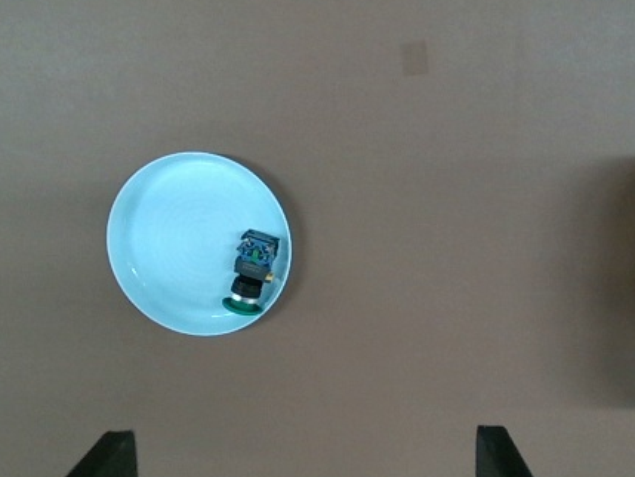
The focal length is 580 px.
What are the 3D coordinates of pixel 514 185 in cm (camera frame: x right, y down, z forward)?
(18.8, -5.0, 53.6)

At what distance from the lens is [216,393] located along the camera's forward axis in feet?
2.042

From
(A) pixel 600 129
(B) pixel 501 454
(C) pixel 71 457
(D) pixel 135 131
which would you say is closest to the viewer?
(B) pixel 501 454

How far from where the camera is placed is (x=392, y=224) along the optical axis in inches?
22.00

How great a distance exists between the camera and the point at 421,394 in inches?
23.38

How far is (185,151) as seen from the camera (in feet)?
1.865

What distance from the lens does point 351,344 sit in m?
0.591

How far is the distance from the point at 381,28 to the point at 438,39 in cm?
5.4

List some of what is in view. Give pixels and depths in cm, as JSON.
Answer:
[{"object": "plate", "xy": [165, 245], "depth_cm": 59.0}, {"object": "component", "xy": [253, 267], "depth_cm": 55.5}]

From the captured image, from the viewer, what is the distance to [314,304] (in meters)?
0.587

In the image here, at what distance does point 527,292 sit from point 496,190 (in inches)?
4.22

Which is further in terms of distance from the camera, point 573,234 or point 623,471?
point 623,471

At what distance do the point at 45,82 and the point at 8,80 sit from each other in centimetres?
3.8

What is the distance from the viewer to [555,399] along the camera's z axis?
577 millimetres

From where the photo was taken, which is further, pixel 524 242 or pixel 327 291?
pixel 327 291

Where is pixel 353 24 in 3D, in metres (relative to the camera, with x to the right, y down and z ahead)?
(0.033, -0.197, 0.522)

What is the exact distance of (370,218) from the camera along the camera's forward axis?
1.838 feet

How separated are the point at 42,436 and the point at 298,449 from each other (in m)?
0.290
